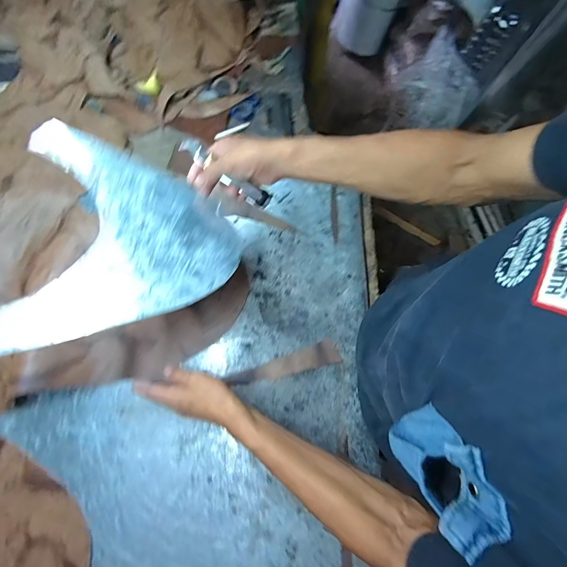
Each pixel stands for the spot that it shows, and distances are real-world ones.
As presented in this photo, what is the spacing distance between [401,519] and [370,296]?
308mm

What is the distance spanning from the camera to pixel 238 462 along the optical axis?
1.564 ft

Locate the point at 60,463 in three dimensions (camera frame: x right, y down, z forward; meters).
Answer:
(-0.339, 0.273, 0.486)

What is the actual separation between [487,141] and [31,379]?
0.654m

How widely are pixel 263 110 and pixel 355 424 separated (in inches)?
25.47

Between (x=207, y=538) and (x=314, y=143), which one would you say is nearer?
(x=314, y=143)

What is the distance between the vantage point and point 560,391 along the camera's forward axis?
0.188 m

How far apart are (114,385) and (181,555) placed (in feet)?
0.847

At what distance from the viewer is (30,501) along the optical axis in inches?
18.37

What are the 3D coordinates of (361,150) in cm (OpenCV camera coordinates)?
(9.6, -16.2, 39.0)

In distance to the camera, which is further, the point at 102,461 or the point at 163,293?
the point at 102,461

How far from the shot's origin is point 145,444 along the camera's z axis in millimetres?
490

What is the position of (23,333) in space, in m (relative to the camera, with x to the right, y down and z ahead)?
(-0.289, 0.056, 0.357)

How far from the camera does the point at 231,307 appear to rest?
0.549m

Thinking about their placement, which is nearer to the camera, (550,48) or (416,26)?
(550,48)

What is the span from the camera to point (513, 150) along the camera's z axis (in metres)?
0.300

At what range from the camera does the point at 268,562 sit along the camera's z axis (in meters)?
0.434

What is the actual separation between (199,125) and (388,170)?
484mm

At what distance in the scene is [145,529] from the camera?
453 millimetres

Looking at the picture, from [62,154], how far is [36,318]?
0.228m

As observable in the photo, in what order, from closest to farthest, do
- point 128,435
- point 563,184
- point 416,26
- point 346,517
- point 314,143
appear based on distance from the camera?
point 563,184 → point 346,517 → point 314,143 → point 128,435 → point 416,26

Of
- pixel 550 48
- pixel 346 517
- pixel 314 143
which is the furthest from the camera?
pixel 550 48

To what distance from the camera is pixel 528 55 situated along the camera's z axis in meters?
1.363
